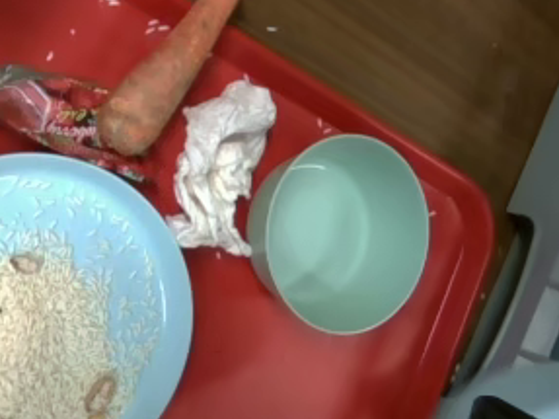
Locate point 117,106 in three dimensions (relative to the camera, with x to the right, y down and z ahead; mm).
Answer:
(-86, -55, 327)

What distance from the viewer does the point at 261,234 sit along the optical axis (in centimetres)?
37.1

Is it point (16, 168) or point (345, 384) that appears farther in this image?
point (345, 384)

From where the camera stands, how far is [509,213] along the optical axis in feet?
1.700

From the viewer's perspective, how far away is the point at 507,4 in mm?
517

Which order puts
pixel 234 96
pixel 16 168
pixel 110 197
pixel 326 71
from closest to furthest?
1. pixel 16 168
2. pixel 110 197
3. pixel 234 96
4. pixel 326 71

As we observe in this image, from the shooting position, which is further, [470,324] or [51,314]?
[470,324]

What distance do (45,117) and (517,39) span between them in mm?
371

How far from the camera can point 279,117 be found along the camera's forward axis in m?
0.412

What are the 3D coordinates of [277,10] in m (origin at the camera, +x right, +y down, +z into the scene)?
(-0.003, -0.128, 0.412)

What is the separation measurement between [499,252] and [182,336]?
0.267 metres

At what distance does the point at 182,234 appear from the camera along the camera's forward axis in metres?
0.359

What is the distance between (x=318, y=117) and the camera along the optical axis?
42.8 centimetres

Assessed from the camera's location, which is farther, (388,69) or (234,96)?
(388,69)

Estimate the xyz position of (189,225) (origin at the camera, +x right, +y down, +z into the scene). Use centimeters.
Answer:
(-5.2, 0.9, 36.0)

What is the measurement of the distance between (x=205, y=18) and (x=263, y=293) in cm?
17.5

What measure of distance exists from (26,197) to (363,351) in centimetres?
25.6

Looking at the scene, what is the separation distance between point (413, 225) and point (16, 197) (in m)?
0.245

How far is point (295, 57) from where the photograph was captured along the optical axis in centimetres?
42.1

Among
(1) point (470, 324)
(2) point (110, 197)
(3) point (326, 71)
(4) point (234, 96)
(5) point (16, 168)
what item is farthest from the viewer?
(1) point (470, 324)

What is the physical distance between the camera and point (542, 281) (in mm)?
473

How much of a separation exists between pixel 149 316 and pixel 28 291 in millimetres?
73

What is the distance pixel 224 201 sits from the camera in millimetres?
368
